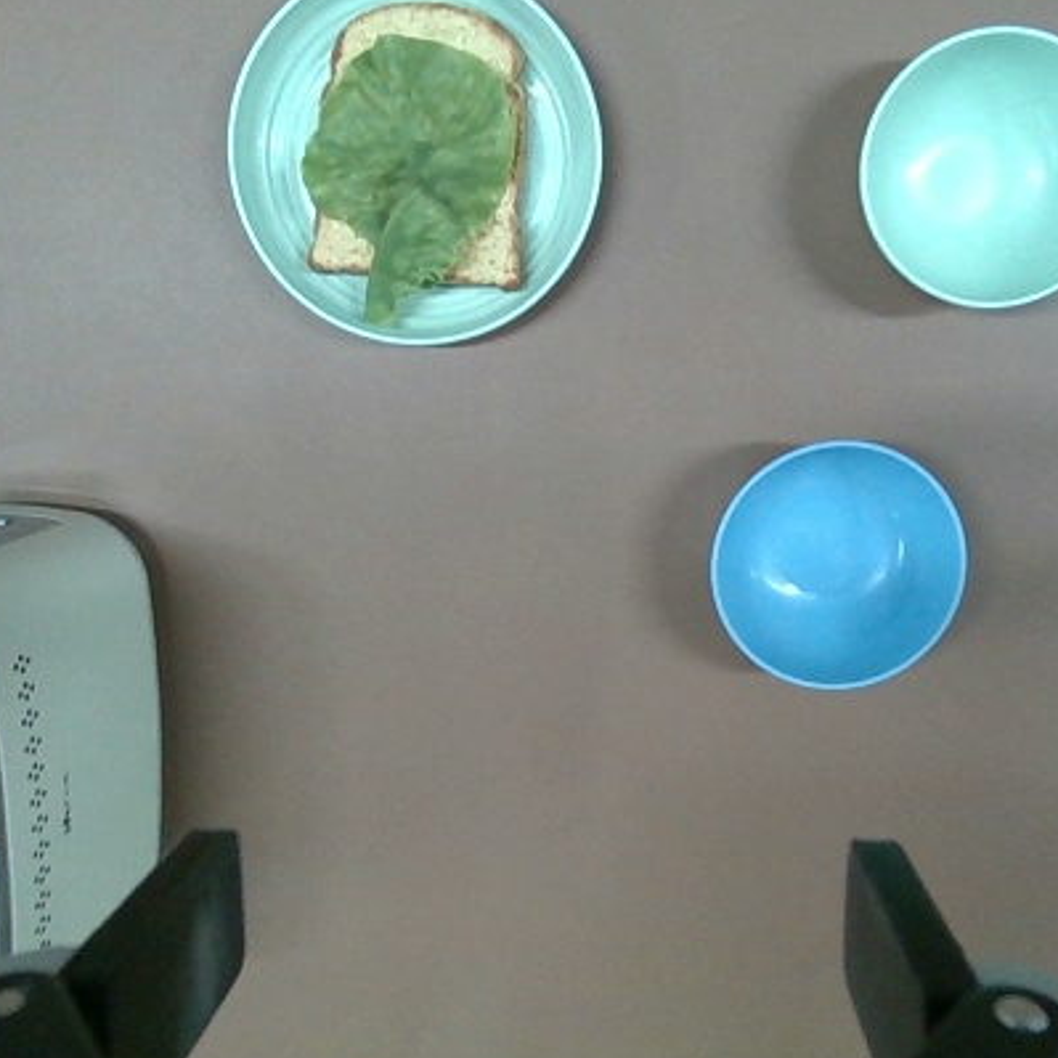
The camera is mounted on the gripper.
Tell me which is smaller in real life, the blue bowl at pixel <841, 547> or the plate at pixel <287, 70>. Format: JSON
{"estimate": "blue bowl"}
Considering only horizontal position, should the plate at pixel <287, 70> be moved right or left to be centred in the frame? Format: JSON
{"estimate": "right"}
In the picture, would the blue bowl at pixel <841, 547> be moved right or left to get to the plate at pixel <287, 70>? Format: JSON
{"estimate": "left"}
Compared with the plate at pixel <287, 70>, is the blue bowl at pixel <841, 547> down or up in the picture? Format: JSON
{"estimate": "down"}
